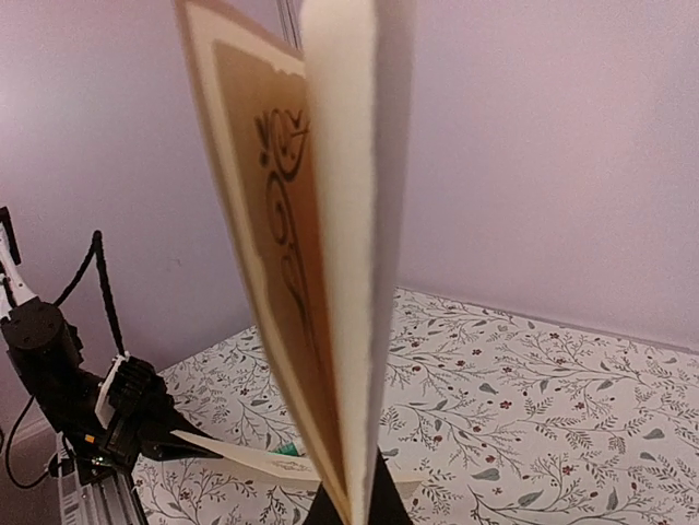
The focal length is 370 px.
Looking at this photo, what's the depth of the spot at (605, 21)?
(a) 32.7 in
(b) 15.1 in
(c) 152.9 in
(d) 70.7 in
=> (b)
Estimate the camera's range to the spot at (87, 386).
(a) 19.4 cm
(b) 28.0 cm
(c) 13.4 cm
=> (b)
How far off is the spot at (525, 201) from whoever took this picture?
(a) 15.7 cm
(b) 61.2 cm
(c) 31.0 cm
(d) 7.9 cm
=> (b)
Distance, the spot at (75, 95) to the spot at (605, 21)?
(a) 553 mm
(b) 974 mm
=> (b)
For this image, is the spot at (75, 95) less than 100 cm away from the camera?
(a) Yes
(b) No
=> (a)
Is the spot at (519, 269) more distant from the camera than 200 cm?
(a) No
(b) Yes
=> (a)
